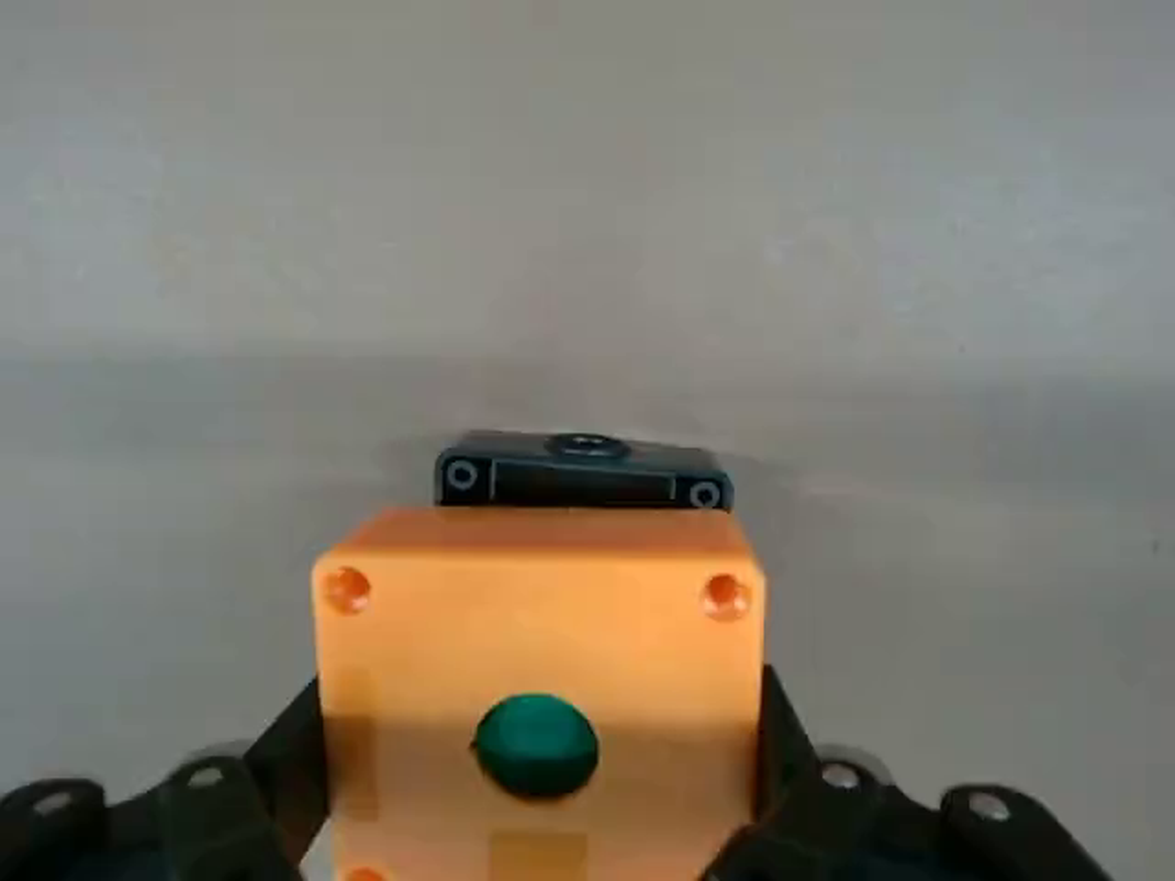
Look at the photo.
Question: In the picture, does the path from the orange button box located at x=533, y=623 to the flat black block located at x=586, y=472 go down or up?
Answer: up

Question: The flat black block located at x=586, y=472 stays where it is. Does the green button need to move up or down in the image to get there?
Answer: up

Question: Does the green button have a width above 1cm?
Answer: yes

